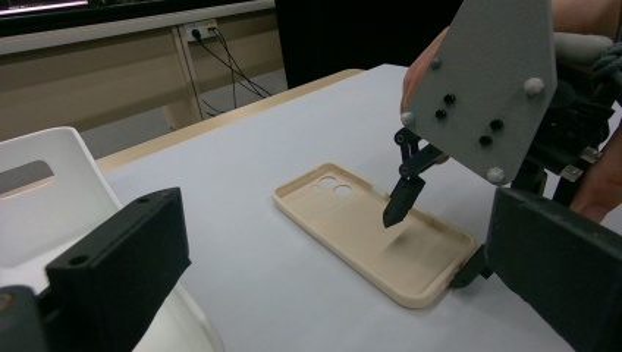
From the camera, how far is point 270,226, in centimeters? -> 28 centimeters
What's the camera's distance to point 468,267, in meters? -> 0.20 meters
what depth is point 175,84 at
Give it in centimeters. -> 137 centimeters
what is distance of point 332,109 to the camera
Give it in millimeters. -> 491 millimeters
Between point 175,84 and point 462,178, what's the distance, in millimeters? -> 1339 millimeters
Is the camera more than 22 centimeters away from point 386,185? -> yes
